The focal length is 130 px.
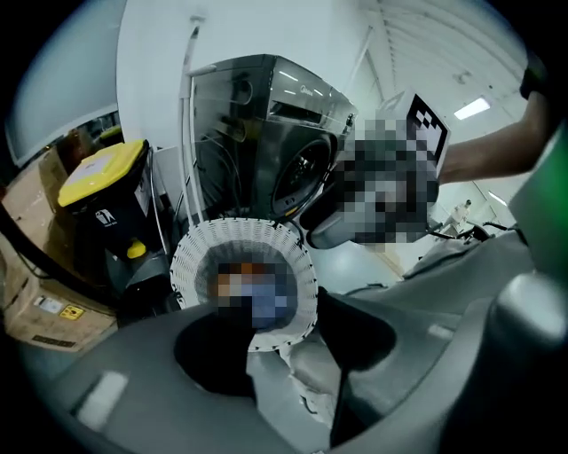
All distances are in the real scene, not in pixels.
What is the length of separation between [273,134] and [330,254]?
87.5cm

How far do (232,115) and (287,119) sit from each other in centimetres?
14.9

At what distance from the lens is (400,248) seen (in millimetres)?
1099

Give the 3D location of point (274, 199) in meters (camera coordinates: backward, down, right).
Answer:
(-0.501, -0.114, -0.041)

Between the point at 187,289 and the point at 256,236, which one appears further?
the point at 256,236

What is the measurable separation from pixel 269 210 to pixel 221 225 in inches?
7.56

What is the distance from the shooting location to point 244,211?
18.30 inches

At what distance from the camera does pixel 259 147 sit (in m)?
0.278

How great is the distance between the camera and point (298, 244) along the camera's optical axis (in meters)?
0.442

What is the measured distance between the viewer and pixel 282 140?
0.996 feet

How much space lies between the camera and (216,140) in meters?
0.376

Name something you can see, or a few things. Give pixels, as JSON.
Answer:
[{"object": "pale garment", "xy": [320, 403]}]

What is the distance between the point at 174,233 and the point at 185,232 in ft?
0.280

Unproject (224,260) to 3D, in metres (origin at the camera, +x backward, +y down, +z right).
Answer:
(-0.581, 0.141, -0.280)

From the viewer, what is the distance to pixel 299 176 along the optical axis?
0.745 m

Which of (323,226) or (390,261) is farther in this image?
(390,261)

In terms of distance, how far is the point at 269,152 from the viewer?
0.308m

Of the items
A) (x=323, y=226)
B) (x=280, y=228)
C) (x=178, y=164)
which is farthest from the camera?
(x=178, y=164)
